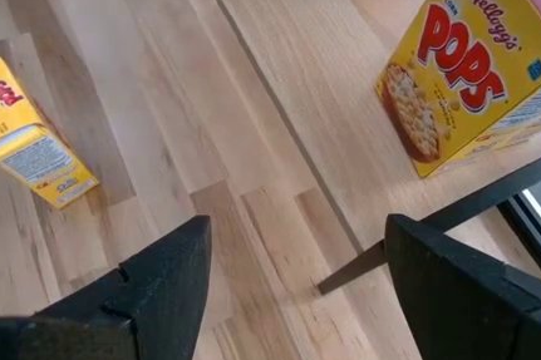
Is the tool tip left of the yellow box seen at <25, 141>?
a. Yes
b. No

b

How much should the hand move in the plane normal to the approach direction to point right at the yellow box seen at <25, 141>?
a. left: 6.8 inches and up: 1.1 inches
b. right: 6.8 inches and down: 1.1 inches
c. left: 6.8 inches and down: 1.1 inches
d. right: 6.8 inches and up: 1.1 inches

c

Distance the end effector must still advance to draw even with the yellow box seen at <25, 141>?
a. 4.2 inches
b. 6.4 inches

b

